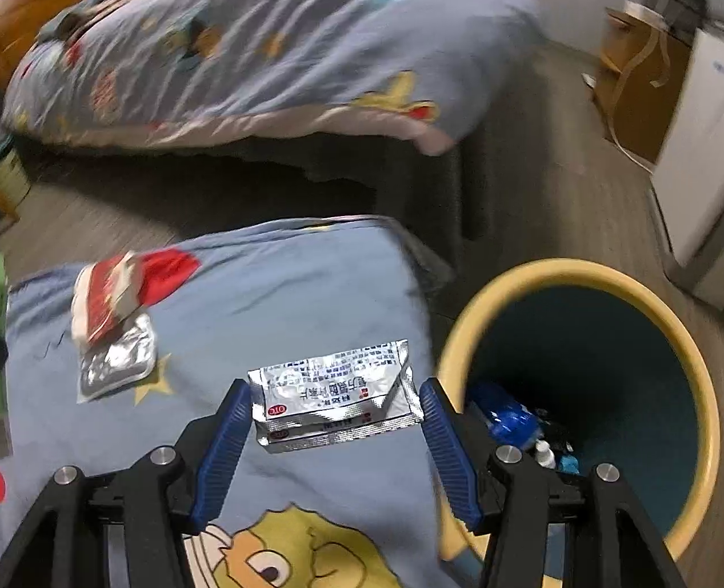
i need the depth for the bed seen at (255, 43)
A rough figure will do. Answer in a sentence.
The camera is 37 cm from the bed seen at (255, 43).
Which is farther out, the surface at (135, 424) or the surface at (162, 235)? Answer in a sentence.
The surface at (162, 235) is the farther one.
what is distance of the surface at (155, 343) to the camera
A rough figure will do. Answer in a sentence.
It's 25 cm away.
